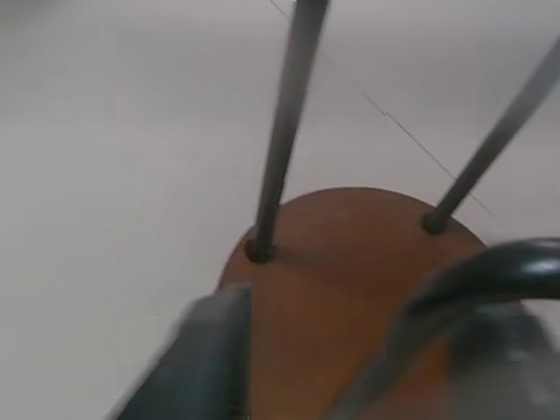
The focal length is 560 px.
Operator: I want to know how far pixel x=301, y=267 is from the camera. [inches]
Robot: about 6.3 inches
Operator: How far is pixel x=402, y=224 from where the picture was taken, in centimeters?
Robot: about 19.5 centimeters
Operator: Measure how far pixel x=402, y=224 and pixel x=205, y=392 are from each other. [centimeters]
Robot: about 14.2 centimeters
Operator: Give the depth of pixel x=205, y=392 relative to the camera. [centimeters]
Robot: about 6.3 centimeters
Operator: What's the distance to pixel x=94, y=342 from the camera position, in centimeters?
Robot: about 16.6 centimeters
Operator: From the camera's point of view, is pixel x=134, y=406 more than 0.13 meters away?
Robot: no
